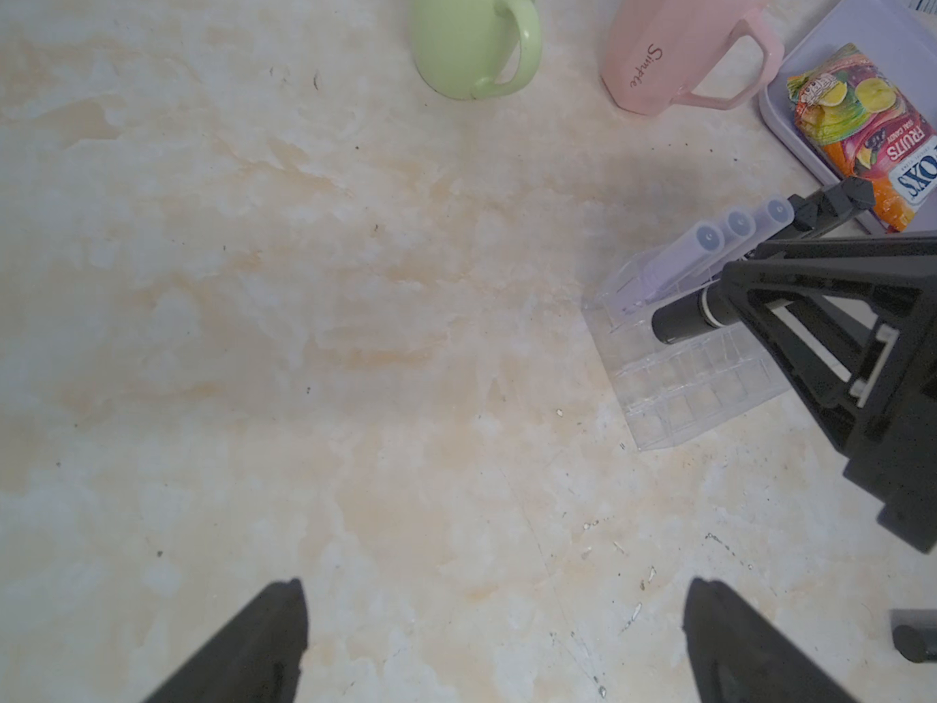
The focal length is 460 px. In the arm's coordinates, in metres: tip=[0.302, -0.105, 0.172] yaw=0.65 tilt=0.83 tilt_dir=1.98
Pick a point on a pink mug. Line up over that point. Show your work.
Pink mug: pixel (668, 61)
Where the gripper would land: (406, 539)
Offset right in the picture ≈ 0.151 m
Offset up in the picture ≈ 0.275 m
Picture right, in the arm's axes = (cos(yaw), sin(yaw)) = (cos(0.65), sin(0.65)) = (0.796, 0.605)
Picture up, in the arm's axes = (-sin(yaw), cos(yaw)) = (-0.605, 0.796)
Move = offset right * picture right + offset up * picture up = 0.151 * (0.796, 0.605) + 0.275 * (-0.605, 0.796) = (-0.046, 0.310) m
Target = tip + move = (0.302, -0.105) + (-0.046, 0.310) = (0.256, 0.205) m
Length of the move = sqrt((-0.046)^2 + 0.310^2) = 0.313 m
Lined up already (within 0.02 m)? 0.313 >= 0.02, so no
